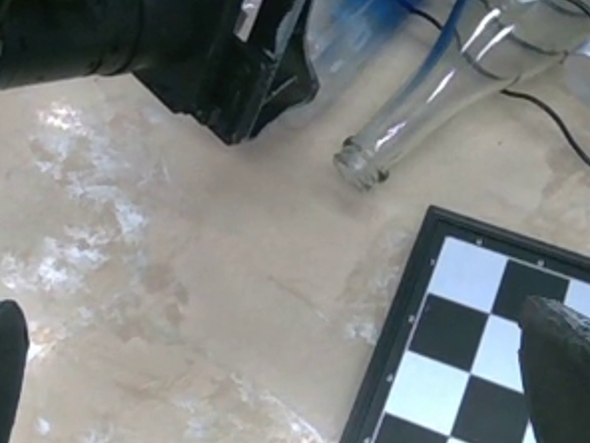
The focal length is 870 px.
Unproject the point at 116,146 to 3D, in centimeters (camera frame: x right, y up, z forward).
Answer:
(-11.5, 4.8, 55.3)

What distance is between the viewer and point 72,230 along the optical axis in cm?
53.0

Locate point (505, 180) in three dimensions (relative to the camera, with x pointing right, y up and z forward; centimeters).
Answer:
(12.7, 2.5, 52.9)

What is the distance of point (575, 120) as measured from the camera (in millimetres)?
543

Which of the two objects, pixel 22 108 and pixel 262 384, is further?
pixel 22 108

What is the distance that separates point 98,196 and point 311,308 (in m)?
0.152

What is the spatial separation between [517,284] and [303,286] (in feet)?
0.395

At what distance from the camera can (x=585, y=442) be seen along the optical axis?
0.123 m

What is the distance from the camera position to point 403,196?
0.528 meters

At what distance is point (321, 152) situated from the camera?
544 millimetres

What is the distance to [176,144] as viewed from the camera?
0.551 m

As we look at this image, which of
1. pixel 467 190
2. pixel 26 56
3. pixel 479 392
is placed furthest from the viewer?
pixel 467 190

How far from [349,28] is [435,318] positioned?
191 mm

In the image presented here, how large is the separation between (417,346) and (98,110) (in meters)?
0.257

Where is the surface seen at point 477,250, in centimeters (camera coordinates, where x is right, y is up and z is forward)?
(10.2, -1.6, 49.1)

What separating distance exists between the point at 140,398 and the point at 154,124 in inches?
6.97

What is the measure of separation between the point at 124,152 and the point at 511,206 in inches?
9.55

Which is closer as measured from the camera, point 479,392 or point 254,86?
point 254,86

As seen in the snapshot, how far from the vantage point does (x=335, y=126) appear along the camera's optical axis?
1.805 feet

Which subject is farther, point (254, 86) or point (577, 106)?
point (577, 106)

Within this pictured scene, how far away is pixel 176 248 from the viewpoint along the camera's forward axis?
1.711ft

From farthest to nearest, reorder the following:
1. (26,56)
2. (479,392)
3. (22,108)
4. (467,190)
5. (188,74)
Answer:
(22,108) → (467,190) → (479,392) → (188,74) → (26,56)

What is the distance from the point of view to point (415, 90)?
1.625ft
